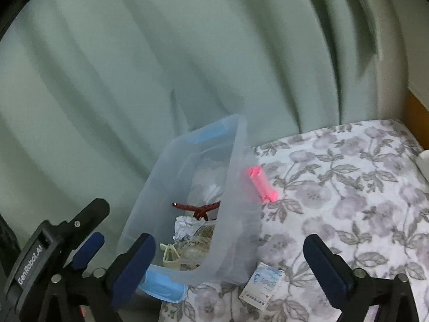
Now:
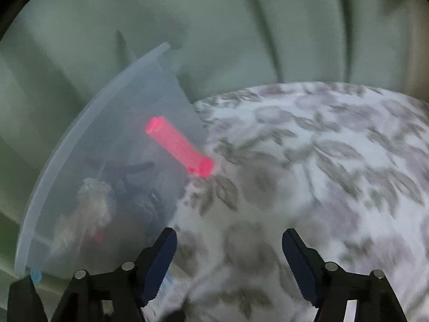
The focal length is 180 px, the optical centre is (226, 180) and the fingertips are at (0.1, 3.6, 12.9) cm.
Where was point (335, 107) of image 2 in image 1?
[337, 143]
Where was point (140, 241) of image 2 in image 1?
[248, 251]
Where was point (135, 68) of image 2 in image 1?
[236, 136]
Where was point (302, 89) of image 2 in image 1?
[314, 135]
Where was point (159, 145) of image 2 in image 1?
[253, 184]
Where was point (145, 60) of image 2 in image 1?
[239, 129]
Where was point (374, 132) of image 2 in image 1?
[362, 153]
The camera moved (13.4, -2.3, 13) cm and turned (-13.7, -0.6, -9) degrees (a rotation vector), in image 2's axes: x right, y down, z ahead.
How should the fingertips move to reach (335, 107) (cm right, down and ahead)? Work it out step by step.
Same point in image 1: (337, 143)
Lens distortion: too large to triangulate
Depth ≈ 21.7 cm
Right of the camera ≈ 16.2 cm
Down from the camera ≈ -10.8 cm
From the fingertips = (right, down, depth) − fingertips = (16.2, -10.8, 21.7) − (0.1, 3.6, 12.9) = (16.1, -14.4, 8.8) cm
Is that point where the fingertips would close? no
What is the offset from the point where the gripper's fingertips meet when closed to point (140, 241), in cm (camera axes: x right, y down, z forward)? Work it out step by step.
Same point in image 1: (248, 251)
Lens distortion: too large to triangulate
Depth ≈ 18.7 cm
Right of the camera ≈ -10.2 cm
Down from the camera ≈ 7.2 cm
From the fingertips = (right, down, depth) − fingertips = (-10.2, 7.2, 18.7) − (0.1, 3.6, 12.9) = (-10.3, 3.6, 5.8) cm
Is that point where the fingertips would close? no
